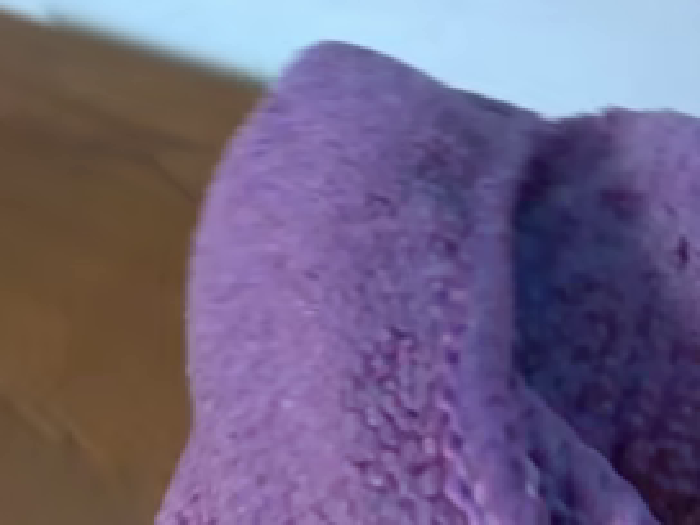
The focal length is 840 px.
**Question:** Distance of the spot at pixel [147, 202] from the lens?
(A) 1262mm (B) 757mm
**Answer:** B

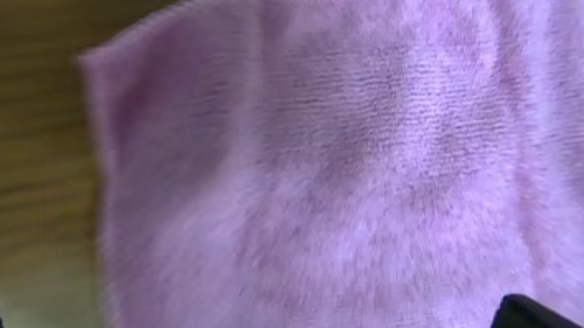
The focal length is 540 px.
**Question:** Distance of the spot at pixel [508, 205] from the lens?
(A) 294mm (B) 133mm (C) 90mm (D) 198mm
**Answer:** D

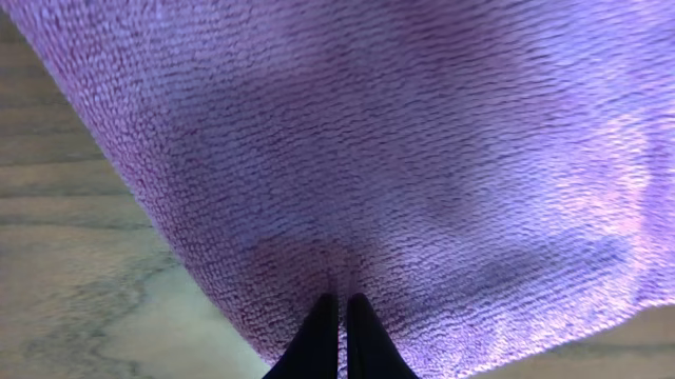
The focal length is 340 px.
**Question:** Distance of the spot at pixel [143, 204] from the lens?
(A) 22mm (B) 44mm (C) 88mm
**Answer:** C

